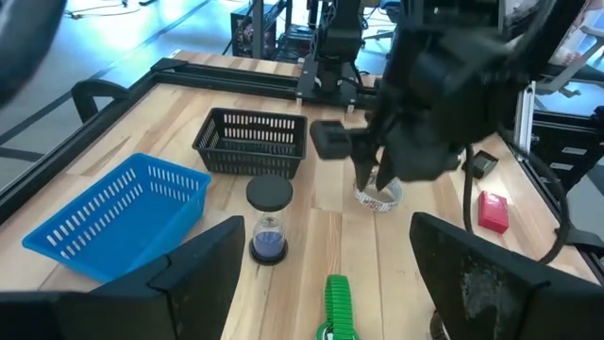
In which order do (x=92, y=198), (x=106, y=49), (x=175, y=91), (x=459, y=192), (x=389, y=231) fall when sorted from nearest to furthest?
1. (x=92, y=198)
2. (x=389, y=231)
3. (x=459, y=192)
4. (x=175, y=91)
5. (x=106, y=49)

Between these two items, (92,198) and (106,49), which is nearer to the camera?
(92,198)

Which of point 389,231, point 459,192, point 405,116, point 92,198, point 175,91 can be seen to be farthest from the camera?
point 175,91

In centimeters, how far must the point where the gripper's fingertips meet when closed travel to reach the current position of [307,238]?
28.0

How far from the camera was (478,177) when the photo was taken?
0.501 m

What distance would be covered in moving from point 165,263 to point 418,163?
0.269 meters

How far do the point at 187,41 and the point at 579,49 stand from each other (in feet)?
10.327

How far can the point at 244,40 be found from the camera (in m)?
2.426

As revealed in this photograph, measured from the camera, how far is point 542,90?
1.862 metres

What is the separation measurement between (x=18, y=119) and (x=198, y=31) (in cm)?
194.0

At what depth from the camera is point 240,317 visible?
0.303 meters

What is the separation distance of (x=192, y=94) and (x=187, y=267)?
0.621 metres

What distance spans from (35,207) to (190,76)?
37.8 centimetres

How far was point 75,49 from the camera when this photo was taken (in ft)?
8.843

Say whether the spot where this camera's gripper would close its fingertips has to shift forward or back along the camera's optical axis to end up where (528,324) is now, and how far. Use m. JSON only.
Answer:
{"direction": "back", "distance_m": 0.051}

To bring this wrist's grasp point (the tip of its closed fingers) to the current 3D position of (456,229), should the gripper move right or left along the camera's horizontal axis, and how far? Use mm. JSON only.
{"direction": "right", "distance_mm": 35}

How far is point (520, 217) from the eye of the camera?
1.452 feet

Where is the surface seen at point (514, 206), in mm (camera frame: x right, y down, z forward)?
(320, 51, 461)

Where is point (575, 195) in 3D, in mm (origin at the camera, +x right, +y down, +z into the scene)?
(1533, 129, 1708)

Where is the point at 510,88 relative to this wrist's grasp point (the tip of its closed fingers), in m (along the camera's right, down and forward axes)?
(0.134, -0.078, 0.102)

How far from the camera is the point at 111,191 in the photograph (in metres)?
0.362

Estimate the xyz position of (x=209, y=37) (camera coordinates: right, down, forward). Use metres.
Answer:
(-0.995, -1.422, 3.184)

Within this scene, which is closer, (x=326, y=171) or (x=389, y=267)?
(x=389, y=267)

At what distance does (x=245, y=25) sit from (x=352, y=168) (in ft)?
7.331

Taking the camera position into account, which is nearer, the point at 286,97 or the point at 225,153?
the point at 225,153

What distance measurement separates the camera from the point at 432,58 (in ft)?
0.795

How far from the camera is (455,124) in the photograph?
0.231 m
